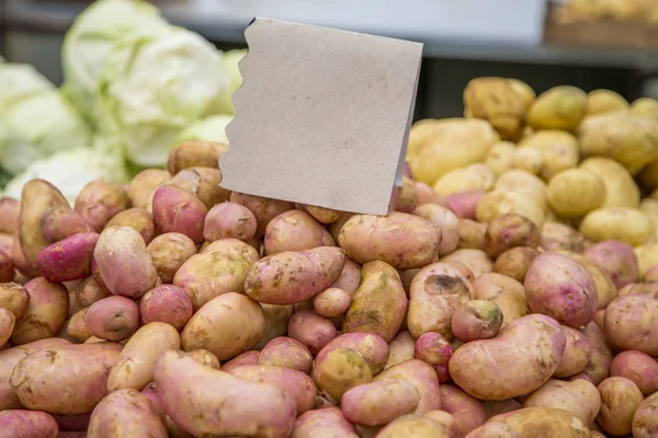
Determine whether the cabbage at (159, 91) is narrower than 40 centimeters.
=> Yes.
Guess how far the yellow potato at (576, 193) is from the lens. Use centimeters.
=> ~116.5 centimeters.
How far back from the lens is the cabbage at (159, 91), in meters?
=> ~1.499 meters.
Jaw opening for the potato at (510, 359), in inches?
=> ~2.0 inches.
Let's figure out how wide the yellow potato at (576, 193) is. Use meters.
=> ~0.064 meters.
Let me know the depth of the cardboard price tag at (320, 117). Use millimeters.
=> ~951 millimeters.
